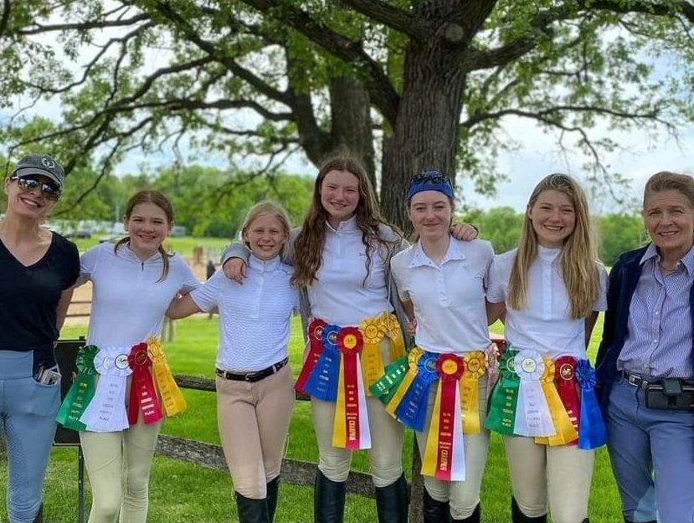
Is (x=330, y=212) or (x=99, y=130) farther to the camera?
(x=99, y=130)

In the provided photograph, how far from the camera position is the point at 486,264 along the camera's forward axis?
3.48 meters

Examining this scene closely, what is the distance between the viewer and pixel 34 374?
10.8ft

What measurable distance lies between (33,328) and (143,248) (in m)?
0.64

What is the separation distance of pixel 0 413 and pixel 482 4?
435cm

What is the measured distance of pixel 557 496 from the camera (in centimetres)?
314

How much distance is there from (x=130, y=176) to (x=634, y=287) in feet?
48.8

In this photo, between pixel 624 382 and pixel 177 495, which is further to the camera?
pixel 177 495

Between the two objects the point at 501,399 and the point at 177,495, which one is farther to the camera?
the point at 177,495

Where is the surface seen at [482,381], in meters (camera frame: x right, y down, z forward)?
(0.68, 0.60, 3.43)

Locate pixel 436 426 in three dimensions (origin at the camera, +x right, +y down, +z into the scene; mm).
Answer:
(441, 812, 3385)

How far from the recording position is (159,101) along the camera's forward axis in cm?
1068

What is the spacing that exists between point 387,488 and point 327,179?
1642mm

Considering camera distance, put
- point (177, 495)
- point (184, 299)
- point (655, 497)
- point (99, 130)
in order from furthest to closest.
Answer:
point (99, 130) > point (177, 495) > point (184, 299) > point (655, 497)

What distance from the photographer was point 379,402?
3557 millimetres

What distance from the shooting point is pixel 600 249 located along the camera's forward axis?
3611 mm

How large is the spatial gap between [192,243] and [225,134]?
118 feet

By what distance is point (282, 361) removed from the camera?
141 inches

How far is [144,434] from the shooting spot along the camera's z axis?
346cm

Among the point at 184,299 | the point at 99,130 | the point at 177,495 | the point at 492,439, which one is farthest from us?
the point at 99,130

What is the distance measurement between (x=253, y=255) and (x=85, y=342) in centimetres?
109

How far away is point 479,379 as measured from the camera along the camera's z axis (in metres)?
3.42

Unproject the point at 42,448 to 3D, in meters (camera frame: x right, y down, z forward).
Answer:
(-1.48, 0.91, 3.34)
